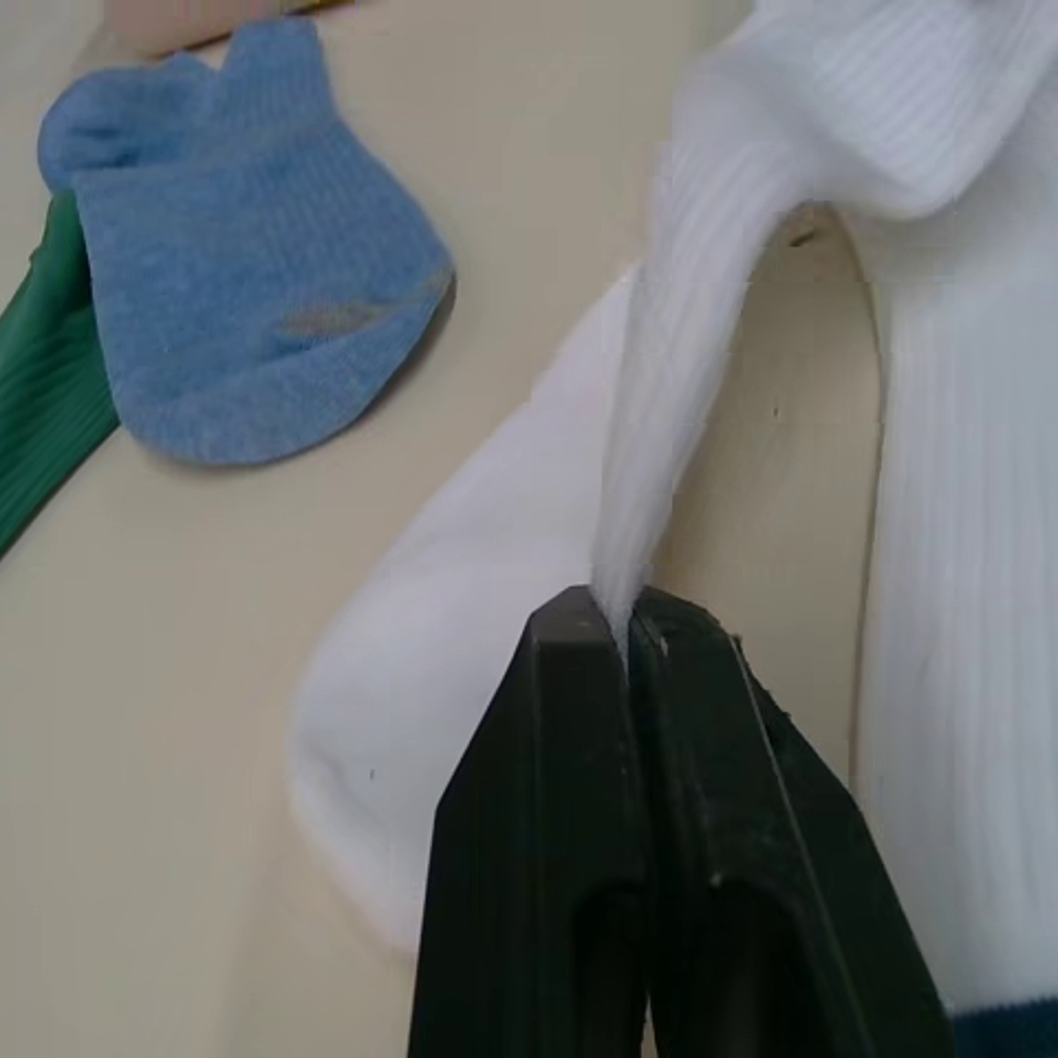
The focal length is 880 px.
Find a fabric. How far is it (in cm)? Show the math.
Position in the image: (270, 274)
Edge pixels: (95, 294), (406, 195)
Size in pixels = √((406 - 95)² + (294 - 195)²) = 326 px
Actual size ≈ 7.9 cm
Depth = focal length · actual size / size in pixels = 880 · 7.9 / 326 = 21.3 cm
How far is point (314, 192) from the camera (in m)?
0.226
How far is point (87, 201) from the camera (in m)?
0.224
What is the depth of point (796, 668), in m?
0.125
